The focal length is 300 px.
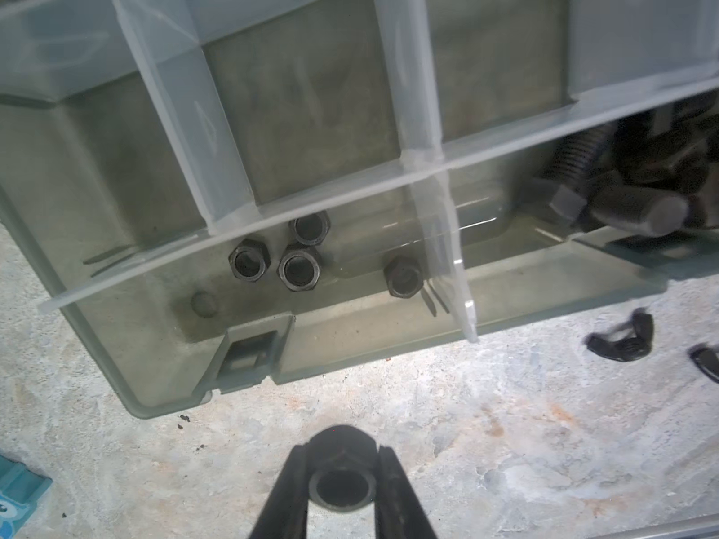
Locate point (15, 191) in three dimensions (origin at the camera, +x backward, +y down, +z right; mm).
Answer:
(-101, -27, -124)

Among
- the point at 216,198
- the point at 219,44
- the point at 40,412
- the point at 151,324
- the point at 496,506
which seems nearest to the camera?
the point at 216,198

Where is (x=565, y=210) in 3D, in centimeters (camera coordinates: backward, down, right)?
(-14.1, -2.4, 9.0)

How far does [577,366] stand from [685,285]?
0.225 ft

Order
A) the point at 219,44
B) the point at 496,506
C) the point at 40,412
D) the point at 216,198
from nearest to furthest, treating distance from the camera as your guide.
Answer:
the point at 216,198, the point at 219,44, the point at 40,412, the point at 496,506

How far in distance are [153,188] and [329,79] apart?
0.098 meters

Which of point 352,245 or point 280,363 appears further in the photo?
point 352,245

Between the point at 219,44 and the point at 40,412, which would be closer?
the point at 219,44

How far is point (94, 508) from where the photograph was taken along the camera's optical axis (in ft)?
0.717

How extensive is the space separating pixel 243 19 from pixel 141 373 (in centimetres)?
15.2

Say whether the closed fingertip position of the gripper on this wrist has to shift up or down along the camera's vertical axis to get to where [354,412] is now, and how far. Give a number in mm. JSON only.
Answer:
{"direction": "down", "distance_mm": 36}

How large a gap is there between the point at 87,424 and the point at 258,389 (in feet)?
0.411

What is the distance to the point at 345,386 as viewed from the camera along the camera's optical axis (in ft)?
0.633

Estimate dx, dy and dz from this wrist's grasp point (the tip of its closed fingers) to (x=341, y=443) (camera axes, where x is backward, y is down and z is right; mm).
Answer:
(10, -8, 1)

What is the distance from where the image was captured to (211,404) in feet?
0.629

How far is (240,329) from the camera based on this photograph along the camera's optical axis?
171 mm

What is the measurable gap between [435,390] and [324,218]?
127 mm

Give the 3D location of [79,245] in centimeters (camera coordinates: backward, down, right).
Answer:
(-12.0, -1.0, -11.9)

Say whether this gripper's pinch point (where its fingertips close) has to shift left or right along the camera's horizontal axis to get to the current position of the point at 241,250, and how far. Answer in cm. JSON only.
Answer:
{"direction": "left", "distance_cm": 5.4}

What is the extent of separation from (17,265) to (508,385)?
298 millimetres

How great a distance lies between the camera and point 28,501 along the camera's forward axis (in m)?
0.188

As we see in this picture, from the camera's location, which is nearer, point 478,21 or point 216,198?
point 216,198

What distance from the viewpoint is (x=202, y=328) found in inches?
6.71

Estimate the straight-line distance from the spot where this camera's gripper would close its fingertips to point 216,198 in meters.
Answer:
0.088

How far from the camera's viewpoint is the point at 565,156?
0.141 m

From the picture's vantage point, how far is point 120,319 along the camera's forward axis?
131 mm

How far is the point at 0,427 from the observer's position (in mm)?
189
